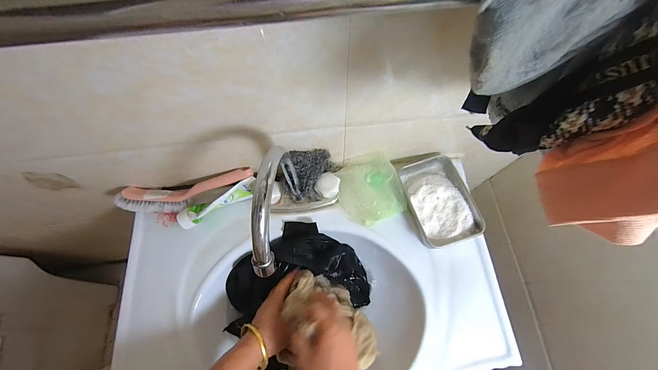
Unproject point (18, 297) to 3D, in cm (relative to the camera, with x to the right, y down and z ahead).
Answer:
(-90.3, 32.7, 81.7)

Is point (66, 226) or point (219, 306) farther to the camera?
point (66, 226)

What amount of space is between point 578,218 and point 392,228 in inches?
14.25

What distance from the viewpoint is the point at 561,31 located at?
0.106 meters

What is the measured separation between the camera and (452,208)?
0.478 m

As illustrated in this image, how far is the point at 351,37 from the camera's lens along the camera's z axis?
0.255m

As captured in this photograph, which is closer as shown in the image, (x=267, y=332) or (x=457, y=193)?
(x=267, y=332)

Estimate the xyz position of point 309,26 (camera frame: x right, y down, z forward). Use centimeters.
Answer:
(-1.6, -13.3, 23.6)

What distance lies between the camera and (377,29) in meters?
0.248

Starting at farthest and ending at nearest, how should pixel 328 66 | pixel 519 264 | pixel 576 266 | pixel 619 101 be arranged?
pixel 519 264, pixel 576 266, pixel 328 66, pixel 619 101

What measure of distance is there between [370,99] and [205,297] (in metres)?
0.408

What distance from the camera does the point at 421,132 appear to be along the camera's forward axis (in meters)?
0.436

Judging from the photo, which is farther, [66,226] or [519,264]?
[66,226]

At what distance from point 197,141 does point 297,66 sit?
0.666ft

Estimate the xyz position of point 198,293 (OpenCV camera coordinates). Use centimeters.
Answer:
(-21.4, 17.8, 46.3)

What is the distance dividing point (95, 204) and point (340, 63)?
96.4 cm

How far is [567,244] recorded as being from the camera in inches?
19.94

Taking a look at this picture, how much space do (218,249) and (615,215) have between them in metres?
0.491

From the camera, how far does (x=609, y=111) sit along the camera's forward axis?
120 mm

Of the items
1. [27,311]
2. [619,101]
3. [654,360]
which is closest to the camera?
[619,101]

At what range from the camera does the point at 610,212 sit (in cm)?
12.6

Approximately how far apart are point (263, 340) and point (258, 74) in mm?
341

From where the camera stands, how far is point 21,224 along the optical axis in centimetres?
75.8
